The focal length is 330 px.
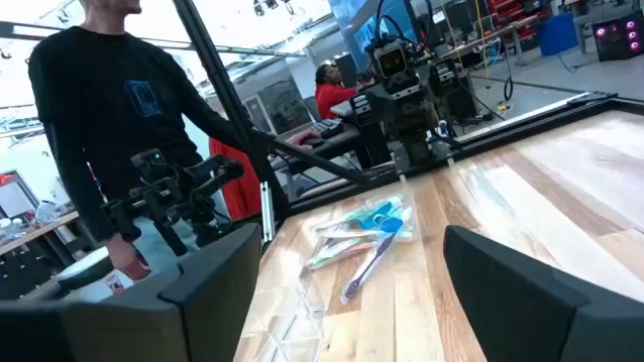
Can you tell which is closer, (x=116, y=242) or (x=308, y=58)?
(x=116, y=242)

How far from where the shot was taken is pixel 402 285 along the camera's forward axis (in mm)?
404

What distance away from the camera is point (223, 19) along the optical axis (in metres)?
4.954

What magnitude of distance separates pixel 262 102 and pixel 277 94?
262 mm

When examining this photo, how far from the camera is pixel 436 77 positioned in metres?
0.539

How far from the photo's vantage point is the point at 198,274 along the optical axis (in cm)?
7.0

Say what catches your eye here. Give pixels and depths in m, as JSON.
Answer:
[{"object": "person", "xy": [119, 130], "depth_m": 0.883}]

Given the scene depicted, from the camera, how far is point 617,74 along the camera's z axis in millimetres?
3381

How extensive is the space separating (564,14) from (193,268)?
6.789 metres

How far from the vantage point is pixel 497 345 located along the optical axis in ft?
0.259

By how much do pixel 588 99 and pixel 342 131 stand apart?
0.796m

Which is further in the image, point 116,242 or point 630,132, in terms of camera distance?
point 116,242

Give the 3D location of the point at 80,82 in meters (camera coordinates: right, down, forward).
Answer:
(-0.610, -0.250, 0.819)

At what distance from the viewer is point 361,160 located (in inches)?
50.42

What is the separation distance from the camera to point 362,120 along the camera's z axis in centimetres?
59.7

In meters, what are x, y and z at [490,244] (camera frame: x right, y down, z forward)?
(0.045, 0.017, 0.088)

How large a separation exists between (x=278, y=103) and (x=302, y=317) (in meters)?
5.116

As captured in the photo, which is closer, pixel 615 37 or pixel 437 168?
pixel 437 168
